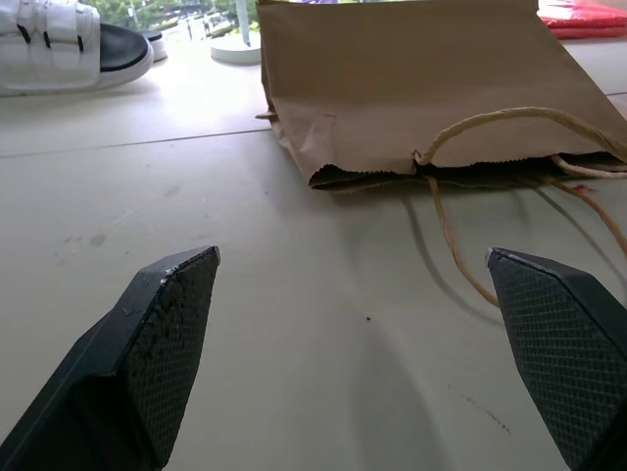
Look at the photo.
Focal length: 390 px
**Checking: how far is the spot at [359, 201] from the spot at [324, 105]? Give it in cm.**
7.4 cm

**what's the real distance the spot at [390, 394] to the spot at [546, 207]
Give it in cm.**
14.8 cm

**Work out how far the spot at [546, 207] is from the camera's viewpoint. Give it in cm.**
21.2 cm

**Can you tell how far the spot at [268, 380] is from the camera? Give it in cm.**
13.3 cm

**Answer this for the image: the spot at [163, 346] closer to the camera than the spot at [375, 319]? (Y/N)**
Y

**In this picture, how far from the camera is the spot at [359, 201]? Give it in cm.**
21.7 cm

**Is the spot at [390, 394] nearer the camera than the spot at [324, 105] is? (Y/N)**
Y

